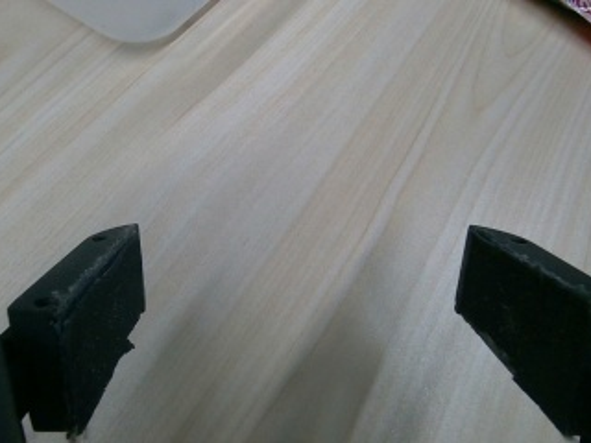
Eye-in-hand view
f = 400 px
> Is it the point at (329,216) or the point at (327,364) that's farther from the camera?
The point at (329,216)
> Not the pixel distance, the real one: how far is the point at (403,231) from the point at (446,137), in inches?
1.9 in
> Give the depth of the point at (403,231) relative to the camera. I need it in inches.
5.7 in
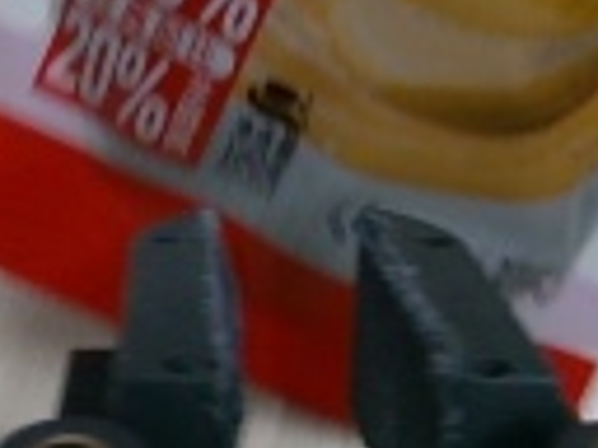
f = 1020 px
> Not the pixel distance, the real one: how far is the point at (380,137) from the point at (123,221), in inches?
1.3 in
> Give the depth of the point at (390,142) relative to the camera. I need it in inches.
5.0 in
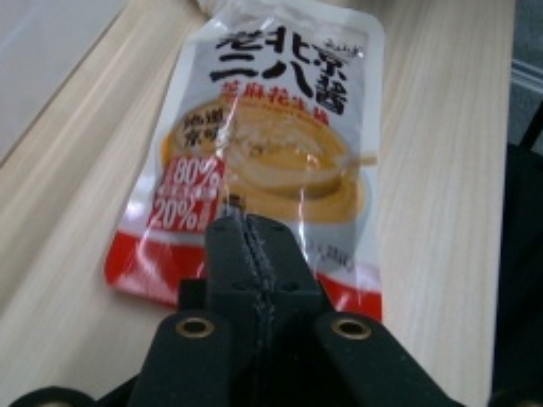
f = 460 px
> Not the pixel distance, the real one: how far is the point at (414,253) from the point at (49,136), in inches?
5.9 in
> Give the depth of the point at (414,253) relative to the camera. I need it in inches.
7.3 in
